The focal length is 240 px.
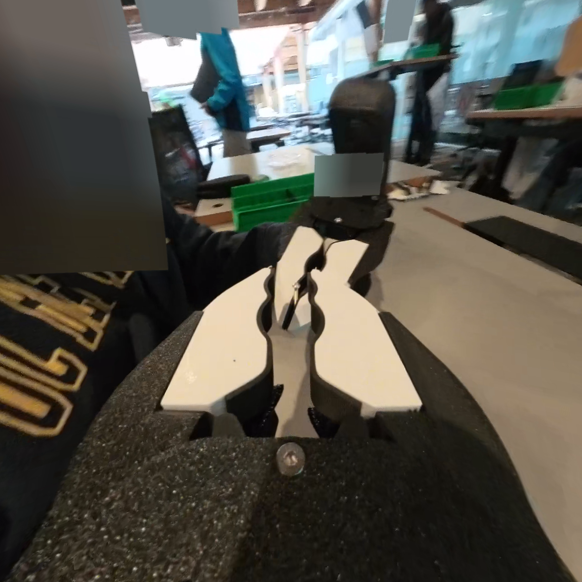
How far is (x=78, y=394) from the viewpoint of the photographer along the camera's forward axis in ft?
0.519

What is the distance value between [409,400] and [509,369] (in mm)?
276

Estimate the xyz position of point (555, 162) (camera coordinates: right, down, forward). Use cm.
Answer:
(173.3, -83.8, 159.8)

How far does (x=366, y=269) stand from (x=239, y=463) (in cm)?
15.8

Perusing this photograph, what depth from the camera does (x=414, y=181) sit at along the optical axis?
2.413 feet

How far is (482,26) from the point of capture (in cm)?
378.8

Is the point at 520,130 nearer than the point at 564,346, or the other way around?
the point at 564,346

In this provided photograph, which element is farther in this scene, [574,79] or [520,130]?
[520,130]

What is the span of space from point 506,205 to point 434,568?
0.759 m

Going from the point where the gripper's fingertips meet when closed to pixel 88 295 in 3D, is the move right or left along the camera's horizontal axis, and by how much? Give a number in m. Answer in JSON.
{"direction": "left", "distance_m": 0.164}

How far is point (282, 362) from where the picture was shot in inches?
11.46

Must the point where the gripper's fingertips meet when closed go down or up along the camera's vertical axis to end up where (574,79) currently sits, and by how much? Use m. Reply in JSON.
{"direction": "up", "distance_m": 1.121}

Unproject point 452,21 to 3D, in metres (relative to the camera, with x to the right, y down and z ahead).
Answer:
(1.640, -2.731, 2.476)

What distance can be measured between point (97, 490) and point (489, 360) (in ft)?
1.093

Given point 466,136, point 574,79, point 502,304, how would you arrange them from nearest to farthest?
point 502,304 → point 574,79 → point 466,136

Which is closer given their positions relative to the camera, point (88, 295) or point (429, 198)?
point (88, 295)

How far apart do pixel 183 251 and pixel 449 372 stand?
0.342 meters

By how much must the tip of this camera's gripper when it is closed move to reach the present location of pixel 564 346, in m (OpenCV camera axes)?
(0.298, 0.070, 0.122)

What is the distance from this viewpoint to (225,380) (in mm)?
68

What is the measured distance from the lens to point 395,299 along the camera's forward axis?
1.171 ft

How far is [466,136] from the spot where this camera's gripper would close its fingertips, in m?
6.013

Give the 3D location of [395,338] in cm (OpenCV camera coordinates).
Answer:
(3.5, 1.6, 8.2)

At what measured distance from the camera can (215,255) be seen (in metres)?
0.352

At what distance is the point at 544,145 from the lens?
1.907 m

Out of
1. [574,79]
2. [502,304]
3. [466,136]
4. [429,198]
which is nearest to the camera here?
[502,304]

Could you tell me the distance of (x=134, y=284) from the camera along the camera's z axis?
22.8cm

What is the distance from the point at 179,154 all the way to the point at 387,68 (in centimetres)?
254.1
